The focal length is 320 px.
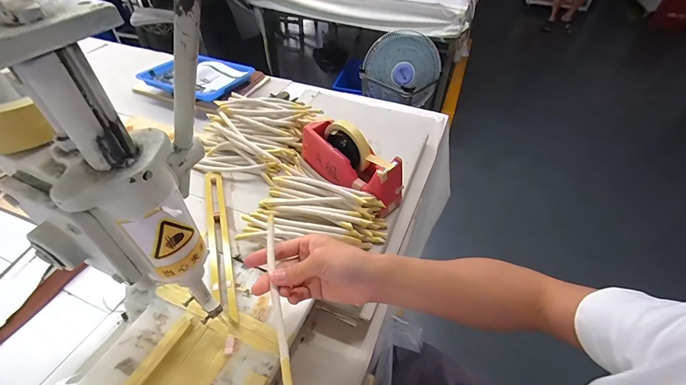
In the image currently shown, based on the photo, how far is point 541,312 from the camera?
0.372 meters

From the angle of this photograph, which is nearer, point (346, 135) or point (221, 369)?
point (221, 369)

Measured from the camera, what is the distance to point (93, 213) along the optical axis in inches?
9.07

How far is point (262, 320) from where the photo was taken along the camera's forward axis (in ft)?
1.372

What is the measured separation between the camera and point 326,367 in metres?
0.441

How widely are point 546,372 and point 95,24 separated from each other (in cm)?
99.3

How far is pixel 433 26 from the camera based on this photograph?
5.314ft

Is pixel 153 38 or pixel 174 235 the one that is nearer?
pixel 174 235

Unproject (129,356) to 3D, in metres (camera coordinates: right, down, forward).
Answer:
(-0.259, 0.199, 0.386)

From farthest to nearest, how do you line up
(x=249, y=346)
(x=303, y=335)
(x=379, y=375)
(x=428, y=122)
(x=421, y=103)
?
(x=421, y=103) > (x=428, y=122) > (x=379, y=375) > (x=303, y=335) > (x=249, y=346)

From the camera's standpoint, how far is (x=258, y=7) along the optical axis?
177.7 centimetres

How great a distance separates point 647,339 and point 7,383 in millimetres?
727

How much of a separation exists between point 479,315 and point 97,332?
1.737 feet

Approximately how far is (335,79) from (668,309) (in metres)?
2.106

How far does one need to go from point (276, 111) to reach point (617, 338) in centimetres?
62.3

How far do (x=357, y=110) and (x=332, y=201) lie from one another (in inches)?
17.07

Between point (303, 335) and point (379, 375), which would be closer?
point (303, 335)

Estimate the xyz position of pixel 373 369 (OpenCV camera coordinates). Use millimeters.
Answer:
(57, 329, 590)

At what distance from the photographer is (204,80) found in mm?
900

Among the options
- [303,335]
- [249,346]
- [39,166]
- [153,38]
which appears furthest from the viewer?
[153,38]

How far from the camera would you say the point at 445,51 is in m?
1.787

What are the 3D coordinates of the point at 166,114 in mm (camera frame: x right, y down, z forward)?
(-487, -215, 875)

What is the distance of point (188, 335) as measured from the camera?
0.401 meters
